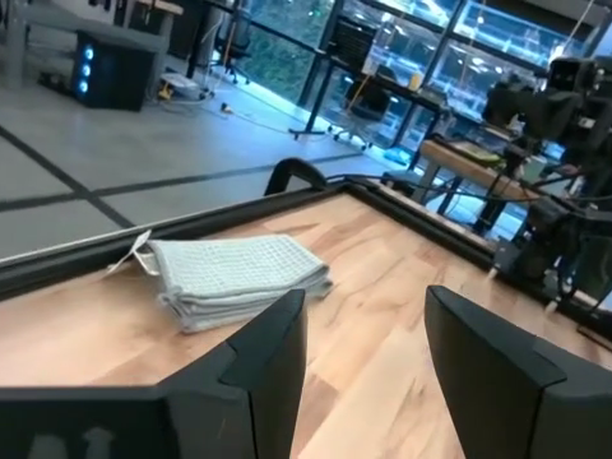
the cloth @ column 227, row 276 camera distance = 388 mm
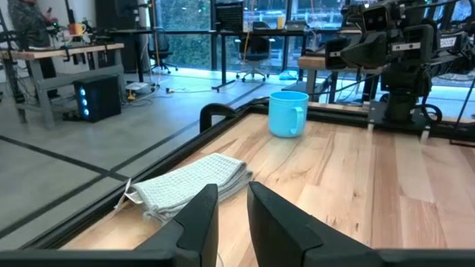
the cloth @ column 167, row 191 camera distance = 406 mm
